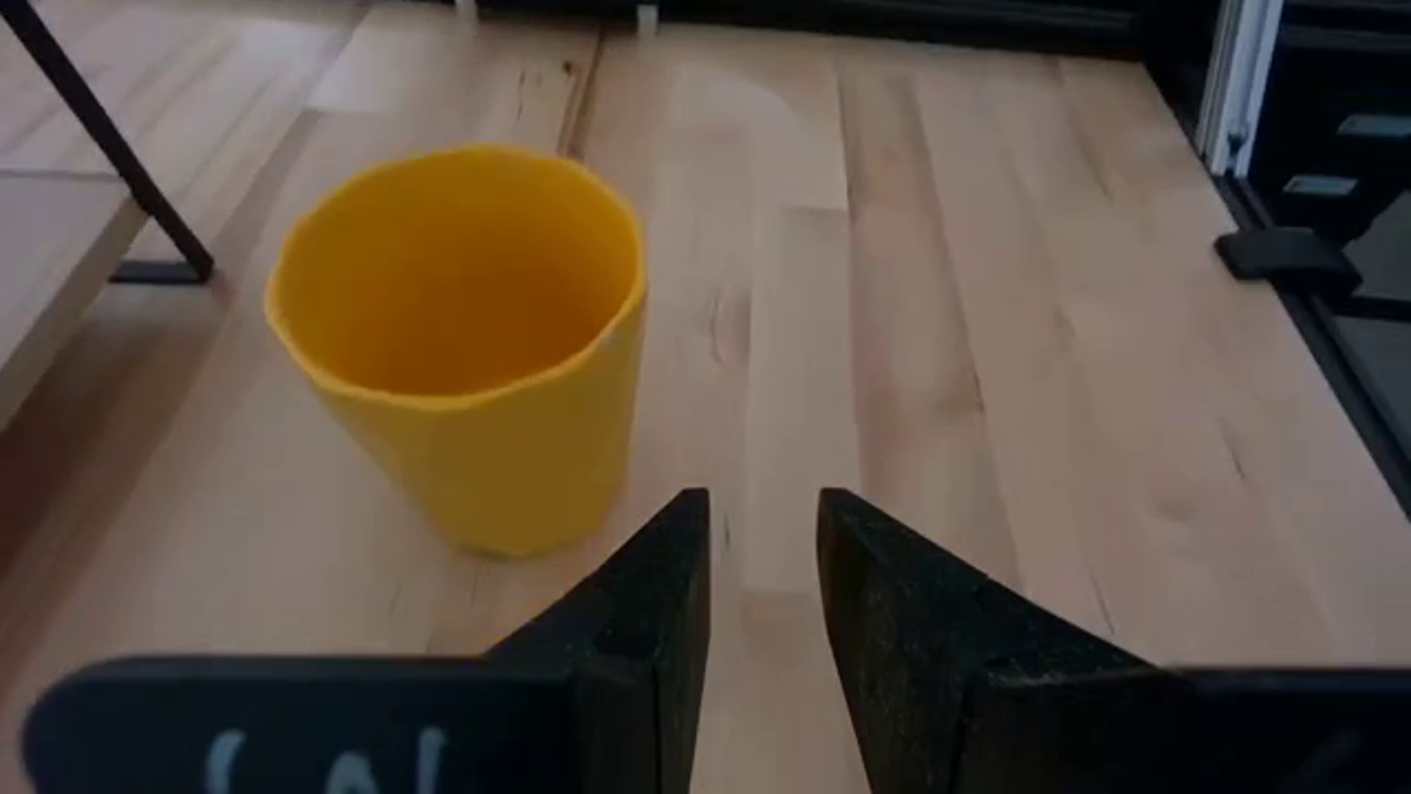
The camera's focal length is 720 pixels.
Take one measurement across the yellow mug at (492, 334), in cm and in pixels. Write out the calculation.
Actual size ~ 8.7 cm
Endpoints: (366, 449), (630, 209)
Apparent size = sqrt((630 - 366)**2 + (449 - 209)**2) = 357 px
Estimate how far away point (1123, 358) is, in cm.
29.3
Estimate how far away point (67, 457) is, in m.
0.237
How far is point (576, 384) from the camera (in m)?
0.161
